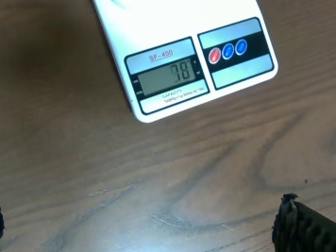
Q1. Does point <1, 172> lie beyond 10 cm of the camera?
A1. yes

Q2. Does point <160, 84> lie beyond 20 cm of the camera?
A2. yes

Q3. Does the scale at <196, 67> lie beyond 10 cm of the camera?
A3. yes

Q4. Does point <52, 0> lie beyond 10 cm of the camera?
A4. yes

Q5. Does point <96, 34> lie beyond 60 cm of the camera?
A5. no

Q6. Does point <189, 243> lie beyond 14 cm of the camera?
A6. yes

